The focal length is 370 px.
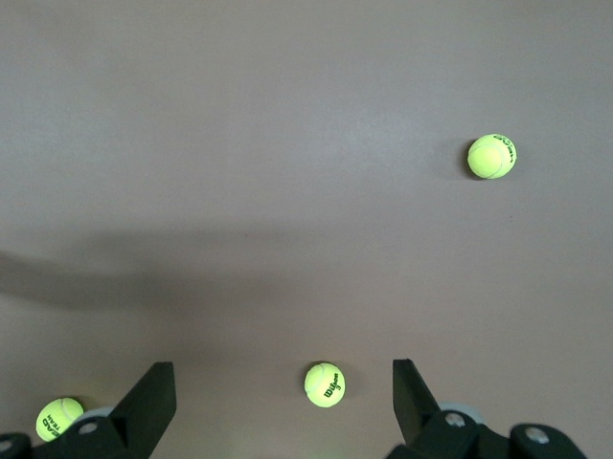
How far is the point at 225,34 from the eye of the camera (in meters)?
0.568

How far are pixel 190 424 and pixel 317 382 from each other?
26.1 cm

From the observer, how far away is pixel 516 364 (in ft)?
2.098

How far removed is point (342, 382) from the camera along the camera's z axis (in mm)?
612

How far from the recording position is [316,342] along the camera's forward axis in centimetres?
64.0

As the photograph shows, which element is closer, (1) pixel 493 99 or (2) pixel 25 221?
(1) pixel 493 99

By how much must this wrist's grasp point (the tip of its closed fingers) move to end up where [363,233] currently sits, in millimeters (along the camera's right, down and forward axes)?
(100, -55, 447)

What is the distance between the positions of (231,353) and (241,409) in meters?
0.110

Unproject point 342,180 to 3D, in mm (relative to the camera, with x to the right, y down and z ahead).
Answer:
(54, -82, 598)

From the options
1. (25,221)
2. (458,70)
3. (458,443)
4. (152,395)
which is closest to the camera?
(458,443)

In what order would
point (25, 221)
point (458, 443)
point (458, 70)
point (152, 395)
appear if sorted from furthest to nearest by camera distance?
1. point (25, 221)
2. point (458, 70)
3. point (152, 395)
4. point (458, 443)

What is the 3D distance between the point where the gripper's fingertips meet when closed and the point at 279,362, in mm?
514

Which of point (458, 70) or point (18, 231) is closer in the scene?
point (458, 70)

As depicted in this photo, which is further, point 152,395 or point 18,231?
point 18,231

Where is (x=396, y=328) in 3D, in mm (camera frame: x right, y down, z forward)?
(149, 167, 634)

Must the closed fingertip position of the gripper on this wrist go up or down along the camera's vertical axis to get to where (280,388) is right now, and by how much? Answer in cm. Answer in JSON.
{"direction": "down", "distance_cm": 22.0}

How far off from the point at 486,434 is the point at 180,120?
1.954 ft

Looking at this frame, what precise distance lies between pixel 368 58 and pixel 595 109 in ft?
1.197

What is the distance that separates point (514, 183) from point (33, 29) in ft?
2.613

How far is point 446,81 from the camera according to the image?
573 millimetres

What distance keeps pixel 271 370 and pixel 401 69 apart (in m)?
0.544

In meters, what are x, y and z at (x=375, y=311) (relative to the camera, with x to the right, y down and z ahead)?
(0.114, 0.137, 0.630)

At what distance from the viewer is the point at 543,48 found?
0.563m

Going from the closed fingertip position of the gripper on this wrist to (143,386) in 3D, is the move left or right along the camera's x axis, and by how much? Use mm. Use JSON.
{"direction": "left", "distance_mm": 50}

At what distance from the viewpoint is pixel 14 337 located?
647mm

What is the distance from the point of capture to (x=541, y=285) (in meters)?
0.618

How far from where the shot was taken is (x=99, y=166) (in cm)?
60.1
